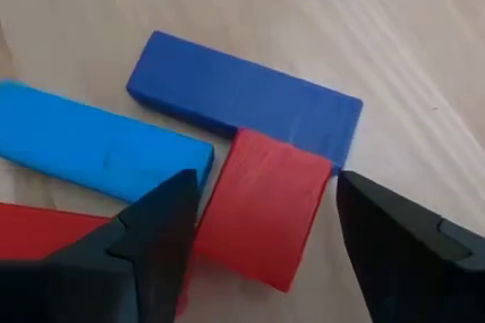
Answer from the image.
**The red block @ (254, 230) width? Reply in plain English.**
To fit around the red block @ (254, 230), the fingers should spread 27mm.

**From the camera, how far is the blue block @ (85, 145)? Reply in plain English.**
In camera coordinates, the blue block @ (85, 145) has a depth of 109mm.

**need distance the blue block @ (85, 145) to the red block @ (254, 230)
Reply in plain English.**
As the crow flies, the blue block @ (85, 145) to the red block @ (254, 230) is 56mm.

